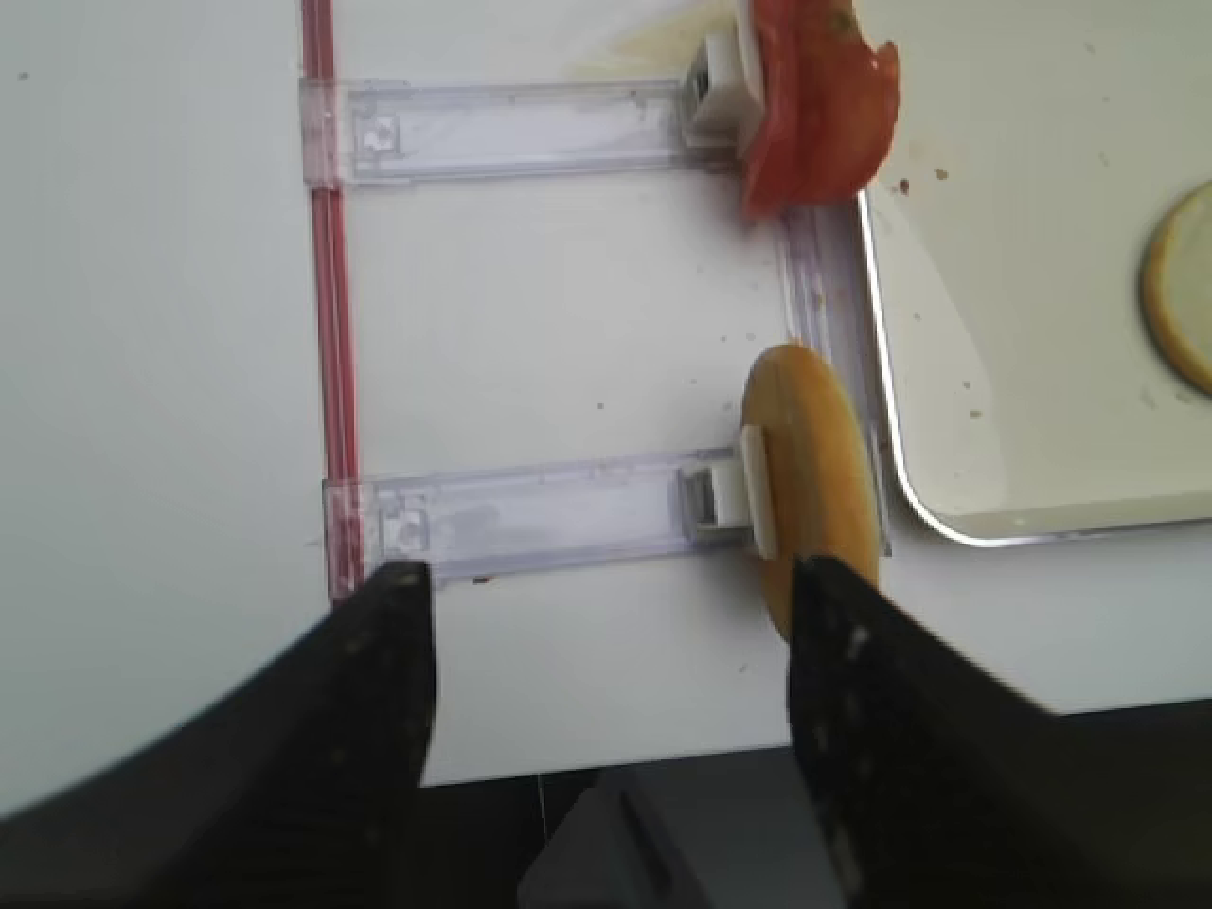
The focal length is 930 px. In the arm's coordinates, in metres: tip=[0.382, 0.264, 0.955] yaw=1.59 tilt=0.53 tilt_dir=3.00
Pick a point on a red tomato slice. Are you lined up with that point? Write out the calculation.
Red tomato slice: pixel (822, 142)
Spot straight below the gripper: (552, 579)
Gap right in the picture ≈ 0.083 m
Gap up in the picture ≈ 0.135 m
Picture right, in the arm's axes = (cos(yaw), sin(yaw)) = (cos(1.59), sin(1.59)) = (-0.019, 1.000)
Picture up, in the arm's axes = (-sin(yaw), cos(yaw)) = (-1.000, -0.019)
Move = gap right × picture right + gap up × picture up = 0.083 × (-0.019, 1.000) + 0.135 × (-1.000, -0.019) = (-0.137, 0.080) m
Target = tip + move = (0.382, 0.264) + (-0.137, 0.080) = (0.245, 0.344) m
Distance to move = √((-0.137)² + 0.080²) = 0.159 m
Lined up (within 0.02 m)? 0.159 ≥ 0.02, so no
